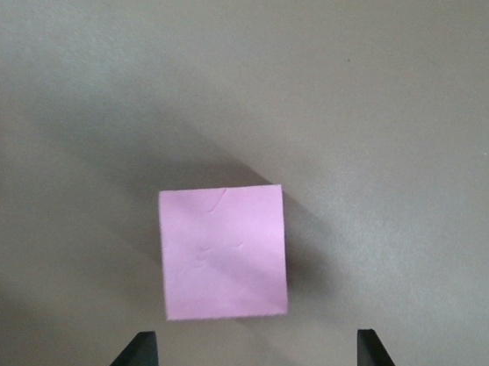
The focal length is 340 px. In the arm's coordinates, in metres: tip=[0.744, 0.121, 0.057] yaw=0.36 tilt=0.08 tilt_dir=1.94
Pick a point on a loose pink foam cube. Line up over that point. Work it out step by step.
Loose pink foam cube: at (223, 251)
Going straight down, the gripper lands at: (263, 298)
Gap right in the image ~ -0.017 m
Gap up in the image ~ 0.041 m
Image right, in the arm's axes = (cos(yaw), sin(yaw)) = (cos(0.36), sin(0.36)) = (0.936, 0.352)
Image up, in the arm's axes = (-sin(yaw), cos(yaw)) = (-0.352, 0.936)
Move = gap right * image right + gap up * image up = -0.017 * (0.936, 0.352) + 0.041 * (-0.352, 0.936) = (-0.030, 0.032) m
Target = tip + move = (0.744, 0.121) + (-0.030, 0.032) = (0.714, 0.153) m
Length of the move = sqrt((-0.030)**2 + 0.032**2) = 0.044 m
Lined up before moving (within 0.02 m)? 0.044 >= 0.02, so no
